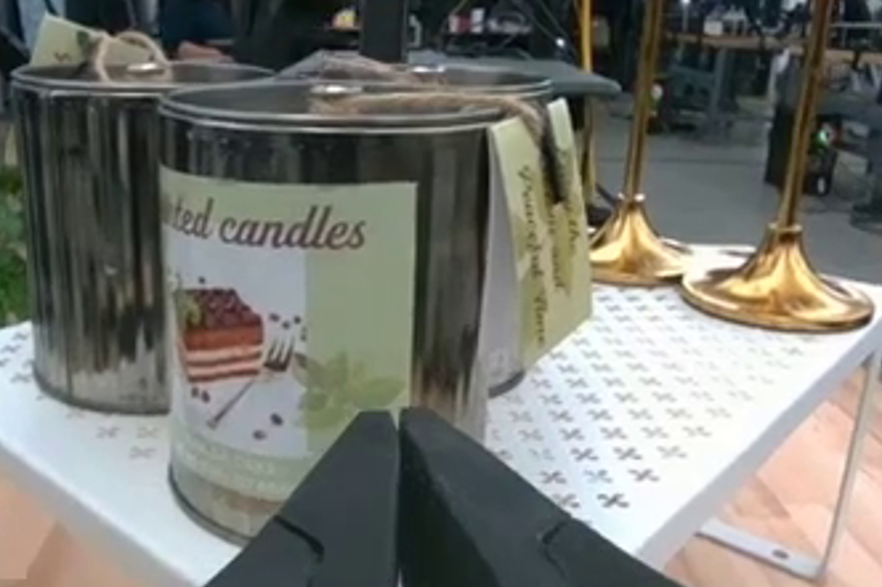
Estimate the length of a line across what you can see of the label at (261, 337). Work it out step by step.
True size ≈ 5.1 cm
Edge pixels: (171, 337), (413, 337)
Apparent size = 413 - 171 = 242 px
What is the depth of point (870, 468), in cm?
48.3
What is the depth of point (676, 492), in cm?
20.3
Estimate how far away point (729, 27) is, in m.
5.612
